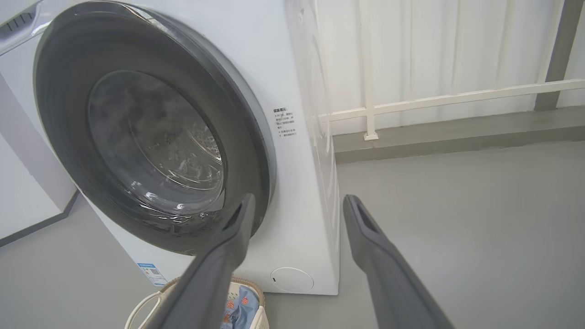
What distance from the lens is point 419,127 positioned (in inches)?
47.64

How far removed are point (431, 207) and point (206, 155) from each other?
2.467 feet

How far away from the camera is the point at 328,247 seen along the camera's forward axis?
466 mm

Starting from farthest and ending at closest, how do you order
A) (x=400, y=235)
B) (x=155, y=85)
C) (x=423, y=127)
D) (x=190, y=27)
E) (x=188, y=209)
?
(x=423, y=127)
(x=400, y=235)
(x=188, y=209)
(x=155, y=85)
(x=190, y=27)

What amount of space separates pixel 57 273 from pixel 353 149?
54.81 inches

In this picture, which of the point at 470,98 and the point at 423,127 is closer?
the point at 470,98

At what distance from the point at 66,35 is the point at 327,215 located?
1.717 feet

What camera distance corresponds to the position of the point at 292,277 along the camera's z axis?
1.762ft

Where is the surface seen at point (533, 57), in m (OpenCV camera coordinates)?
(1.016, -0.451, 0.877)

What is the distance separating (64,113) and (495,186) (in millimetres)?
1243

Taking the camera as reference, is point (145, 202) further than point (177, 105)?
Yes

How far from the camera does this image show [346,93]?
1124 millimetres

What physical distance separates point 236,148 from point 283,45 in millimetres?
160

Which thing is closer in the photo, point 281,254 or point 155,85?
point 155,85

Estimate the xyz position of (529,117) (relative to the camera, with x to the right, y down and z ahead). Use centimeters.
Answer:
(115.5, -22.8, 103.2)

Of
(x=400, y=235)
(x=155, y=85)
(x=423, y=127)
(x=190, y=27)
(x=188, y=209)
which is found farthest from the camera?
(x=423, y=127)

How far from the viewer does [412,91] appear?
1062mm

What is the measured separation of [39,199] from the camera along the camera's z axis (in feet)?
4.005

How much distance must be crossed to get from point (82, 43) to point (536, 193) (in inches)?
48.53

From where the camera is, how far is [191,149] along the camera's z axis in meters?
0.469

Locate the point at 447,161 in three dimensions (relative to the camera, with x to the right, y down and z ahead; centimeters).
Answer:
(70.9, -1.1, 100.4)

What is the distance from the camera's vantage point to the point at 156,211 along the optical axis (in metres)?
0.490

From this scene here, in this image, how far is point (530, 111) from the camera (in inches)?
42.10
